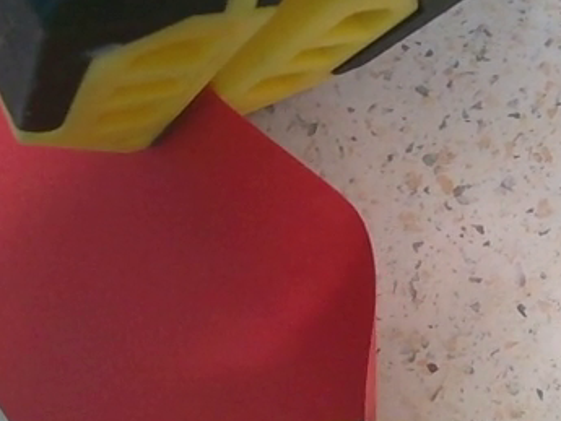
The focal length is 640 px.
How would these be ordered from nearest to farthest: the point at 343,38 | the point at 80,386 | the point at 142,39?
the point at 142,39
the point at 343,38
the point at 80,386

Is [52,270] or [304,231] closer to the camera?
[304,231]

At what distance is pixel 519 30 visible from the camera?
0.136 m

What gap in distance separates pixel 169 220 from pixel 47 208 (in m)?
0.034

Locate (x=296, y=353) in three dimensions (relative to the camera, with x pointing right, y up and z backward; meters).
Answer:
(0.004, -0.030, -0.132)

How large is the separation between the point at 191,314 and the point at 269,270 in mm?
21

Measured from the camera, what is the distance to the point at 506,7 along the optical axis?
13.8 cm

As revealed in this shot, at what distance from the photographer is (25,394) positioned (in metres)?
0.154

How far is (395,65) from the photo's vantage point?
14.3 centimetres

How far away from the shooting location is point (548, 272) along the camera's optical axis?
0.125 m

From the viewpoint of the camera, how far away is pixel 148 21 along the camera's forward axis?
0.065 m

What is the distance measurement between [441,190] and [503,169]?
14 mm

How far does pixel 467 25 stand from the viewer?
0.140m

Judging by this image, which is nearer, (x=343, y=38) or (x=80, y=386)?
(x=343, y=38)

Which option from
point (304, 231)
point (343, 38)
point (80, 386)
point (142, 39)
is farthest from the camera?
point (80, 386)

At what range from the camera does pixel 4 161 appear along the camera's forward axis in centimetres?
16.0

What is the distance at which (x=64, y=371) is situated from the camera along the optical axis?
0.493 feet

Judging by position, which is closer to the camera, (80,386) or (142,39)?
(142,39)

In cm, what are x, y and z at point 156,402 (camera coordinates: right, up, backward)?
(-2.7, -4.2, -14.2)

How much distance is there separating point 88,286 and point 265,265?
0.044 metres

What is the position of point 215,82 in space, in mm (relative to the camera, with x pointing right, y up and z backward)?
(-11, 22, -111)

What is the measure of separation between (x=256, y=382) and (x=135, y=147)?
0.055 meters
